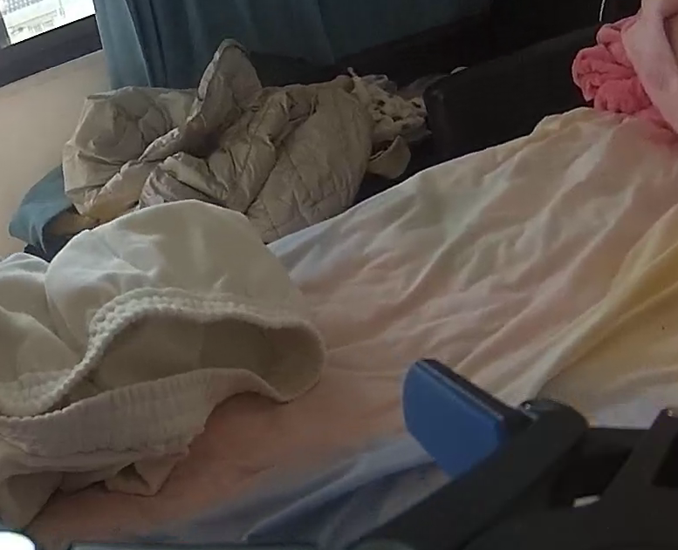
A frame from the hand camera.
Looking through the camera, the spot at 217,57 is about 4.1ft away.
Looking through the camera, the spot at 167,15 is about 5.0ft away.
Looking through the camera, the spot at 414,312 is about 1.8ft away.
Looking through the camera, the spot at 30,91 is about 5.0ft away.
